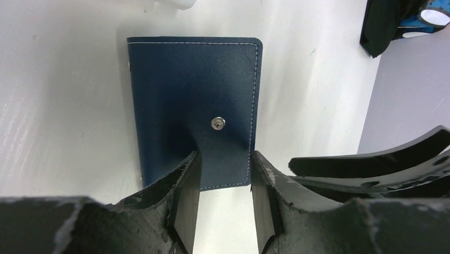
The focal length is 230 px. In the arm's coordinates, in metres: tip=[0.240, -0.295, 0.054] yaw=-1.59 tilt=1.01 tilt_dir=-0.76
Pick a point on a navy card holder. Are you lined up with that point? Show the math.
Navy card holder: pixel (196, 73)
Spot straight below the gripper: (225, 156)
Offset right in the image ≈ -0.019 m
Offset up in the image ≈ 0.052 m
Image right, in the arm's axes = (cos(yaw), sin(yaw)) = (cos(-1.59), sin(-1.59)) = (-0.019, -1.000)
Image up, in the arm's axes = (-sin(yaw), cos(yaw)) = (1.000, -0.019)
Move = offset right × image right + offset up × image up = -0.019 × (-0.019, -1.000) + 0.052 × (1.000, -0.019) = (0.052, 0.018) m
New position = tip + move = (0.240, -0.295) + (0.052, 0.018) = (0.292, -0.277) m
Length of the move = √(0.052² + 0.018²) = 0.055 m
Lined up (within 0.02 m)? 0.055 ≥ 0.02, so no
